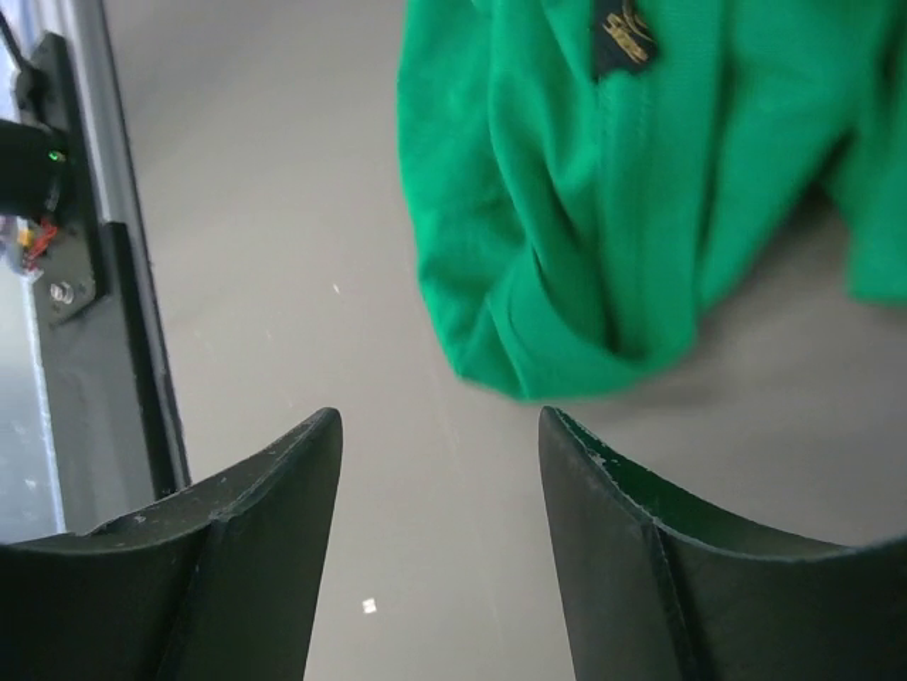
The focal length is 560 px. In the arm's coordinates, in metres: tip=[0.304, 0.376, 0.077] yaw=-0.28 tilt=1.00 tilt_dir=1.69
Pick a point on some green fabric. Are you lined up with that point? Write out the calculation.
Green fabric: at (587, 212)
Spot straight below the gripper: (525, 404)
Offset right in the picture ≈ 0.032 m
Offset up in the picture ≈ 0.057 m
Picture right, in the arm's axes = (cos(yaw), sin(yaw)) = (cos(-0.28), sin(-0.28)) = (0.961, -0.276)
Picture up, in the arm's axes = (-sin(yaw), cos(yaw)) = (0.276, 0.961)
Move = offset right × picture right + offset up × picture up = 0.032 × (0.961, -0.276) + 0.057 × (0.276, 0.961) = (0.046, 0.046) m
Target = tip + move = (0.304, 0.376) + (0.046, 0.046) = (0.350, 0.422) m
Distance to move = √(0.046² + 0.046²) = 0.065 m
Lined up (within 0.02 m)? 0.065 ≥ 0.02, so no
